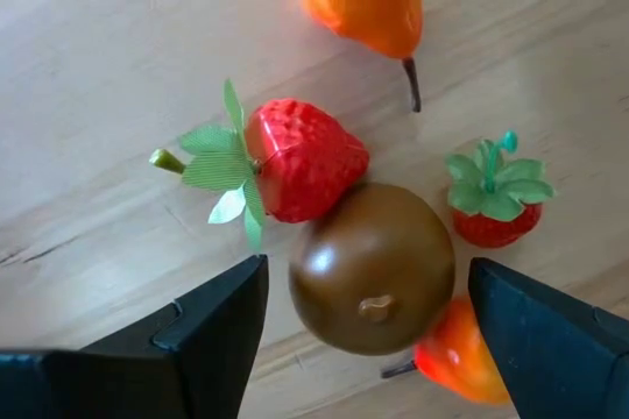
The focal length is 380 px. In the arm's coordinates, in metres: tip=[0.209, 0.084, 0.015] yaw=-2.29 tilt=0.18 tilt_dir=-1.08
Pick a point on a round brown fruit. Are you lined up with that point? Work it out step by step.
Round brown fruit: at (372, 268)
Where the gripper would land: (367, 278)
Error right in the image ≈ -0.001 m
Error up in the image ≈ 0.007 m
Image right, in the arm's axes = (cos(yaw), sin(yaw)) = (cos(-2.29), sin(-2.29)) = (-0.659, -0.752)
Image up, in the arm's axes = (-sin(yaw), cos(yaw)) = (0.752, -0.659)
Move = error right × image right + error up × image up = -0.001 × (-0.659, -0.752) + 0.007 × (0.752, -0.659) = (0.006, -0.004) m
Target = tip + move = (0.209, 0.084) + (0.006, -0.004) = (0.215, 0.080) m
Distance to move = √(0.006² + (-0.004)²) = 0.007 m
Lined up (within 0.02 m)? 0.007 < 0.02, so yes
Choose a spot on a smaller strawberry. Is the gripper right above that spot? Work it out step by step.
Smaller strawberry: at (494, 204)
Where the gripper would land: (367, 278)
Error right in the image ≈ 0.033 m
Error up in the image ≈ 0.022 m
Image right, in the arm's axes = (cos(yaw), sin(yaw)) = (cos(-2.29), sin(-2.29)) = (-0.659, -0.752)
Image up, in the arm's axes = (-sin(yaw), cos(yaw)) = (0.752, -0.659)
Move = error right × image right + error up × image up = 0.033 × (-0.659, -0.752) + 0.022 × (0.752, -0.659) = (-0.005, -0.039) m
Target = tip + move = (0.209, 0.084) + (-0.005, -0.039) = (0.204, 0.045) m
Distance to move = √((-0.005)² + (-0.039)²) = 0.039 m
Lined up (within 0.02 m)? 0.039 ≥ 0.02, so no
